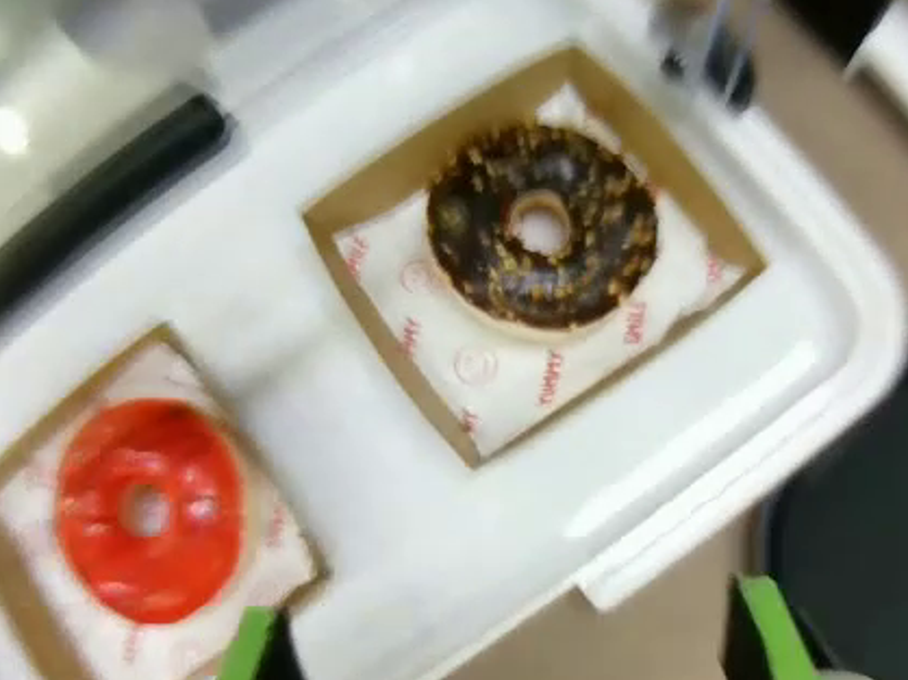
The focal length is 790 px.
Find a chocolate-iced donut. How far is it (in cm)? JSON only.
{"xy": [518, 168], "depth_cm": 30.6}
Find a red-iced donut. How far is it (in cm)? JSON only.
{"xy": [150, 483], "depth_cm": 29.8}
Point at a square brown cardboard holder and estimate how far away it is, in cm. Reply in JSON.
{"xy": [400, 172], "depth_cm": 32.5}
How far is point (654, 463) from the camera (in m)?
0.307
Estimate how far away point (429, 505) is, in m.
0.315
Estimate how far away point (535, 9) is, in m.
0.349
